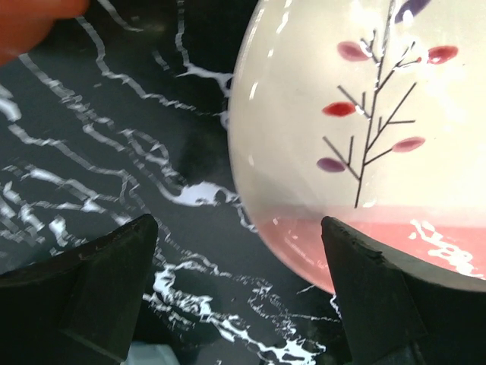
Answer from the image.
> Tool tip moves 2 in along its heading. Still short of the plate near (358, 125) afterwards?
No.
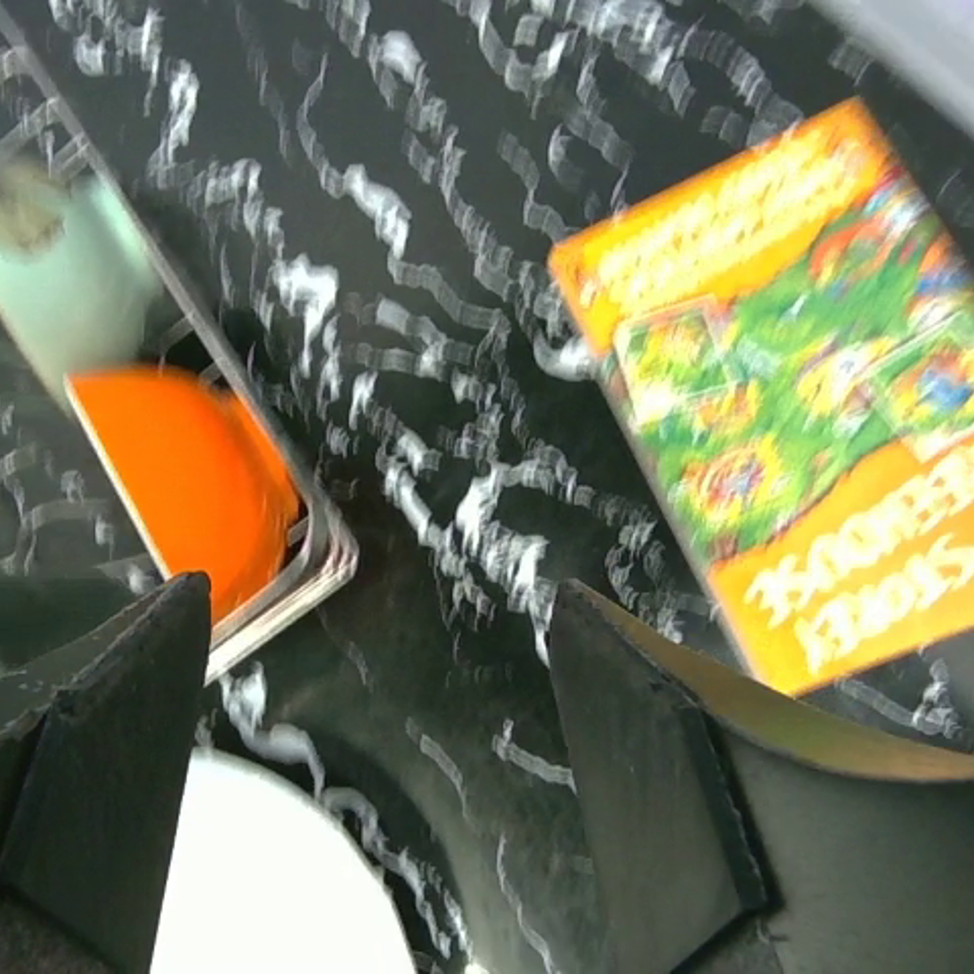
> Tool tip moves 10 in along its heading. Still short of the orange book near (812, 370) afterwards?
No.
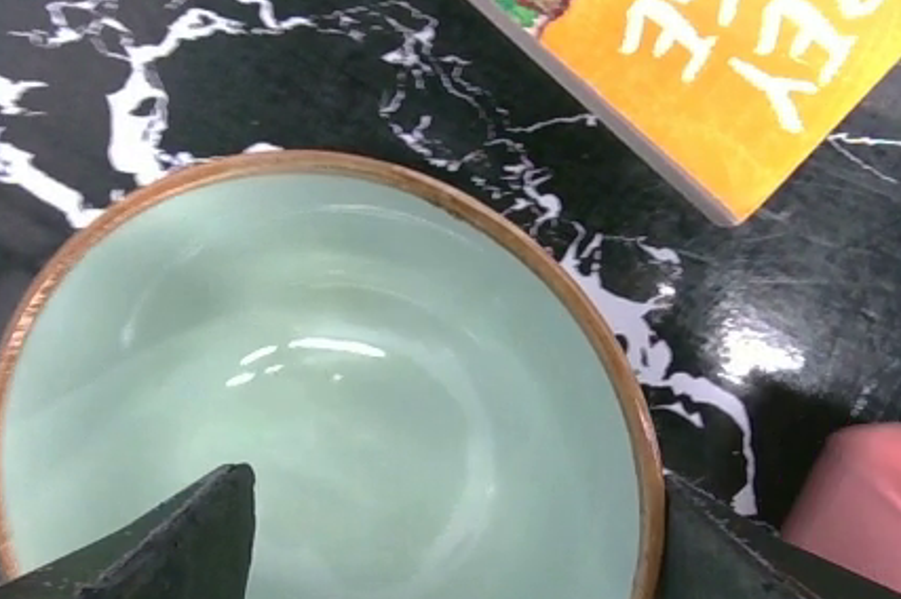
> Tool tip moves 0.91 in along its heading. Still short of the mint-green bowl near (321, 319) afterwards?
Yes.
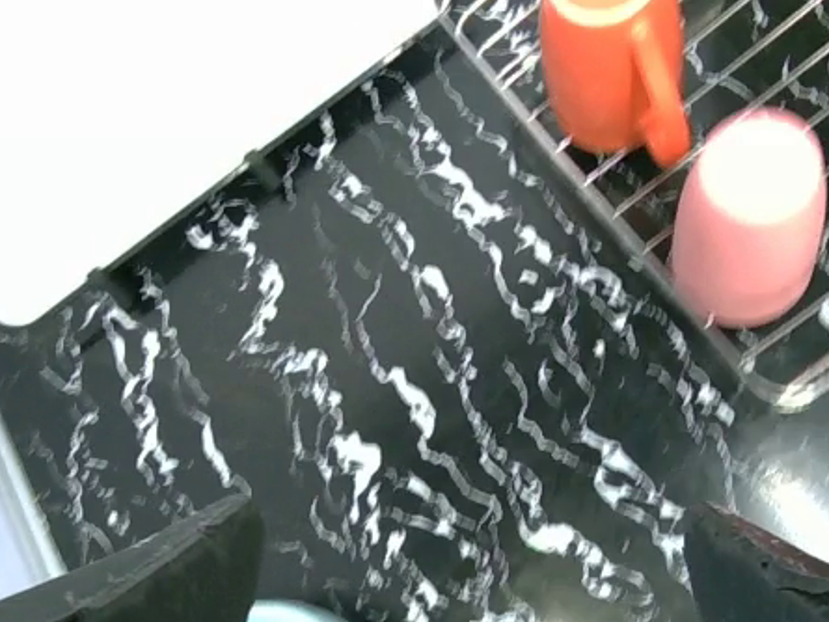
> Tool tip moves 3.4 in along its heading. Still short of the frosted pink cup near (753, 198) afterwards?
Yes.
